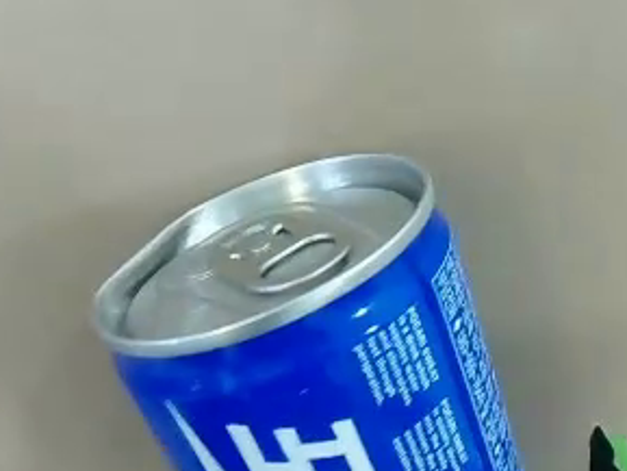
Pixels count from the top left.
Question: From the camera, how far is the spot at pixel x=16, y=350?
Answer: Around 14.1 centimetres

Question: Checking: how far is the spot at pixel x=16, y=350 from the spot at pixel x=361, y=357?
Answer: Around 7.8 centimetres

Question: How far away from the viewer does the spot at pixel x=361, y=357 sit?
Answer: Around 9.4 centimetres

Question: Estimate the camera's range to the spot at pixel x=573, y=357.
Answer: Around 14.9 centimetres

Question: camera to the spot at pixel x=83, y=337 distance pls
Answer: Around 14.1 centimetres

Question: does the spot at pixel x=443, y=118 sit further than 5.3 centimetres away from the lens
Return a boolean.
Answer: True

